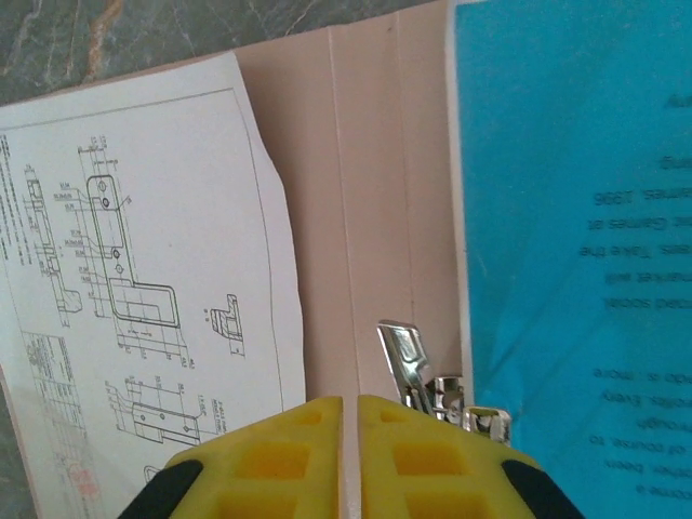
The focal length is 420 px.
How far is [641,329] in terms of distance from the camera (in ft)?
0.323

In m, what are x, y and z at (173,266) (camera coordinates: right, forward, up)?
(-0.070, 0.167, -0.004)

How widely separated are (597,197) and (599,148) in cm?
1.1

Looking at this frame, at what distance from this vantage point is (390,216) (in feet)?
0.413

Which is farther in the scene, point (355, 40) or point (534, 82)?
point (355, 40)

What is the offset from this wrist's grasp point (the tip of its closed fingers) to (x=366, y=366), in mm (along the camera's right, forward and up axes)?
(5, 48, -2)

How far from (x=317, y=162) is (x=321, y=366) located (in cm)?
7.0

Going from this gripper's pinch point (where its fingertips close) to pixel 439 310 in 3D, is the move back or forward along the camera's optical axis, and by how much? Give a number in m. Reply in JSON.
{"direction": "forward", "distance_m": 0.032}

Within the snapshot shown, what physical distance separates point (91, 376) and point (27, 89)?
137 mm

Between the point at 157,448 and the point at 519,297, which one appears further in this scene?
the point at 157,448

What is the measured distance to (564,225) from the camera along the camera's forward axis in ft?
0.329

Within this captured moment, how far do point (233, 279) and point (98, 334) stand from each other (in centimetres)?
9.2

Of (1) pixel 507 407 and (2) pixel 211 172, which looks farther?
(2) pixel 211 172

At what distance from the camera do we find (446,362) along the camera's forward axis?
0.128 meters

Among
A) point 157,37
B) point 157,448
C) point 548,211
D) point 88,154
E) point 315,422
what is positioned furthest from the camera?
point 157,448

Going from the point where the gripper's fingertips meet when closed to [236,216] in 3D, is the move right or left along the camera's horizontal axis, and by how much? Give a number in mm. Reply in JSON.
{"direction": "left", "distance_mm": 41}

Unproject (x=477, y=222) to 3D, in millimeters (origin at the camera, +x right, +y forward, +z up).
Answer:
(33, 109, 9)

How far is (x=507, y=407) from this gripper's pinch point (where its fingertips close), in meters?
0.048

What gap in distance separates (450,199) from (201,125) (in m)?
0.089

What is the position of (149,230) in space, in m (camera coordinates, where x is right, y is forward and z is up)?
(-0.080, 0.169, 0.010)

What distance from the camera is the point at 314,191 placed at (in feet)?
0.441

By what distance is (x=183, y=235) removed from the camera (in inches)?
6.35

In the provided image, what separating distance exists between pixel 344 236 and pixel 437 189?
0.033 m

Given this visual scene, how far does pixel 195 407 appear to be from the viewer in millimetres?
182

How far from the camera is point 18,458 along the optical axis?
264mm

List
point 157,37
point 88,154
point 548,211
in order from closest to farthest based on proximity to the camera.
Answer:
1. point 548,211
2. point 157,37
3. point 88,154

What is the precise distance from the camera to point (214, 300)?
162 millimetres
